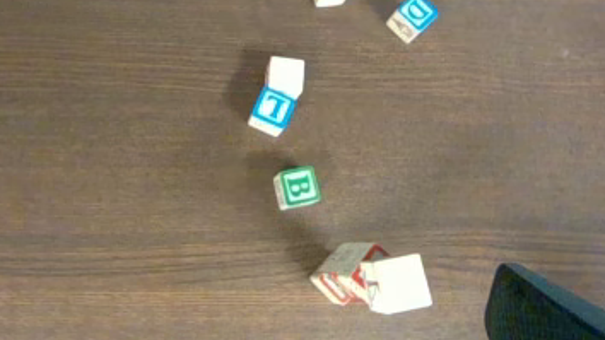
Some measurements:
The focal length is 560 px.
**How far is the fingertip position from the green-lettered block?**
Around 38.3cm

